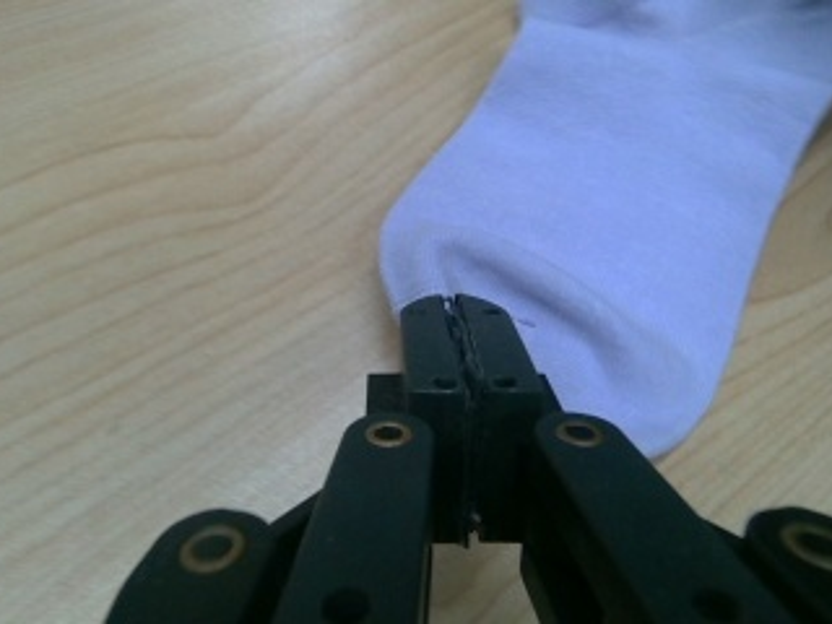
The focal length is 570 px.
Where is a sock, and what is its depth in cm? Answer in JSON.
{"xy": [583, 214], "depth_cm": 13.1}
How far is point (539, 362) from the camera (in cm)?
10.5
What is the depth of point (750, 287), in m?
0.131
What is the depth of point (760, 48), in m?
0.172
